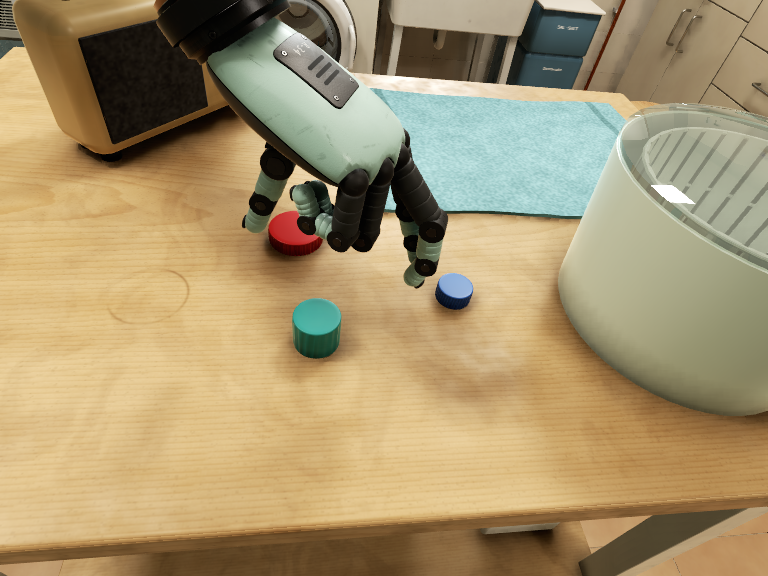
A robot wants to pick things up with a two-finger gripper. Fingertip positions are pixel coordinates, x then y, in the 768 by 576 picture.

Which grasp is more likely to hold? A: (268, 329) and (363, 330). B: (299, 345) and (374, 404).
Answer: A

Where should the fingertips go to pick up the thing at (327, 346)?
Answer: [[280, 334], [352, 335]]

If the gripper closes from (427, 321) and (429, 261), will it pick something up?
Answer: No

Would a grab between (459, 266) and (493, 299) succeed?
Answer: No

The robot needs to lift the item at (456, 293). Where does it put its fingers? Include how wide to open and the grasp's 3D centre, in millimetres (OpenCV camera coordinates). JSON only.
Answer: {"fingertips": [[425, 285], [480, 303]], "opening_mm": 55, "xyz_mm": [66, 6, 452]}

